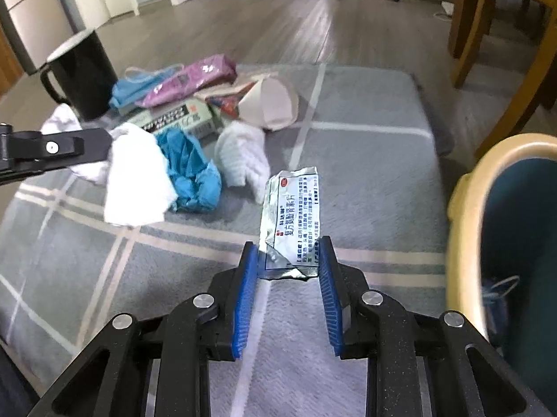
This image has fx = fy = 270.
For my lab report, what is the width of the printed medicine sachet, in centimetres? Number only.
2.8
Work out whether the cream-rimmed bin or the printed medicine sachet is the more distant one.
cream-rimmed bin
